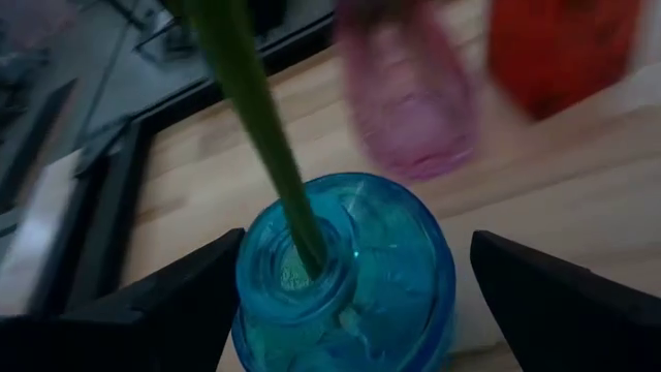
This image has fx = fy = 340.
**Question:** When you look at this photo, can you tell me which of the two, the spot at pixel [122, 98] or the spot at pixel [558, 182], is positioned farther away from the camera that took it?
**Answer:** The spot at pixel [122, 98].

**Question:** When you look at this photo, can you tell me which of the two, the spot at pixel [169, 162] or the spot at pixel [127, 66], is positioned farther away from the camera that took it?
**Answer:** The spot at pixel [127, 66].

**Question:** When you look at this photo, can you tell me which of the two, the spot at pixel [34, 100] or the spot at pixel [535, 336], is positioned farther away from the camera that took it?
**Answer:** The spot at pixel [34, 100].

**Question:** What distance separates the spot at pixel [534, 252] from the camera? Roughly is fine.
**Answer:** 0.09 metres.

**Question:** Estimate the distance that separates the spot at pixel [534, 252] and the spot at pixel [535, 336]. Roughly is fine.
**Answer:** 0.02 metres.

